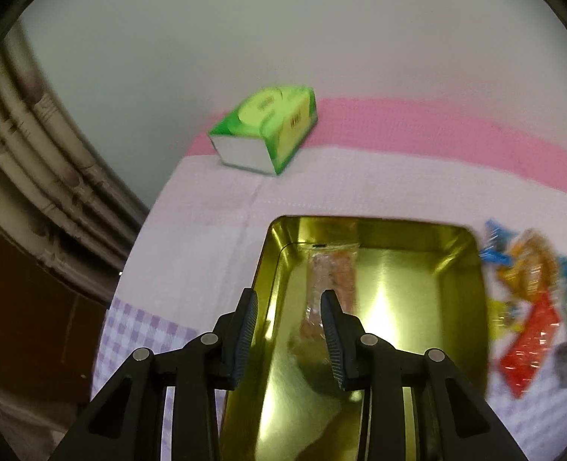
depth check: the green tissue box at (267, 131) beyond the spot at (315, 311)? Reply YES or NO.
YES
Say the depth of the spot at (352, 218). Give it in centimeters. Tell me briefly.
Measured from the camera, the spot at (352, 218) is 16.5 centimeters away.
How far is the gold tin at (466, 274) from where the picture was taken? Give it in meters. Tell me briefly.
The depth of the gold tin at (466, 274) is 0.149 meters.
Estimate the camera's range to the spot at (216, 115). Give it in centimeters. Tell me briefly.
The range from the camera to the spot at (216, 115) is 41.9 centimeters.
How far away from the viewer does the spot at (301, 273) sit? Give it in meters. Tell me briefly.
In camera coordinates, the spot at (301, 273) has a depth of 0.199 meters.
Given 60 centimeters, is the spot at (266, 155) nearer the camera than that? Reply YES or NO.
YES
